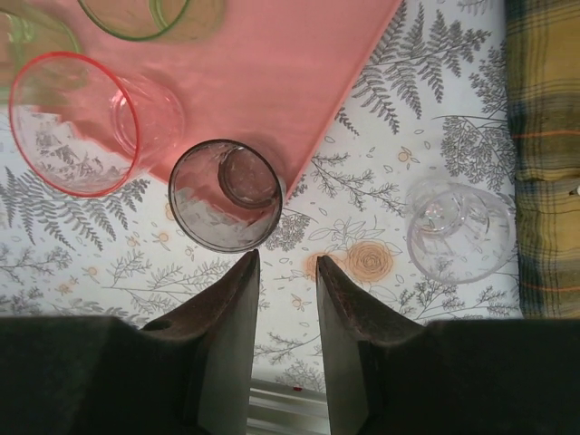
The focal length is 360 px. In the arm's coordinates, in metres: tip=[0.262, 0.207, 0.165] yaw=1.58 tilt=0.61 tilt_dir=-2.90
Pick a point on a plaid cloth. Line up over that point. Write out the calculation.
Plaid cloth: at (542, 45)
Going straight down, the gripper lands at: (320, 190)
Offset right in the picture ≈ 0.139 m
Offset up in the picture ≈ 0.103 m
Picture right, in the arm's axes = (cos(yaw), sin(yaw)) = (cos(1.58), sin(1.58)) = (-0.009, 1.000)
Picture up, in the arm's axes = (-sin(yaw), cos(yaw)) = (-1.000, -0.009)
Move = offset right · picture right + offset up · picture up = 0.139 · (-0.009, 1.000) + 0.103 · (-1.000, -0.009) = (-0.104, 0.138) m
Target = tip + move = (0.262, 0.207) + (-0.104, 0.138) = (0.158, 0.345) m
Length of the move = √((-0.104)² + 0.138²) = 0.173 m
Already lined up (within 0.02 m)? 0.173 ≥ 0.02, so no
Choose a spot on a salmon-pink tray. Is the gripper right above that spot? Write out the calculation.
Salmon-pink tray: at (268, 81)
Going straight down, the gripper lands at: (320, 190)
Offset right in the picture ≈ -0.040 m
Offset up in the picture ≈ 0.084 m
Picture right, in the arm's axes = (cos(yaw), sin(yaw)) = (cos(1.58), sin(1.58)) = (-0.009, 1.000)
Picture up, in the arm's axes = (-sin(yaw), cos(yaw)) = (-1.000, -0.009)
Move = offset right · picture right + offset up · picture up = -0.040 · (-0.009, 1.000) + 0.084 · (-1.000, -0.009) = (-0.084, -0.041) m
Target = tip + move = (0.262, 0.207) + (-0.084, -0.041) = (0.178, 0.166) m
Length of the move = √((-0.084)² + (-0.041)²) = 0.093 m
Lined up (within 0.02 m)? 0.093 ≥ 0.02, so no
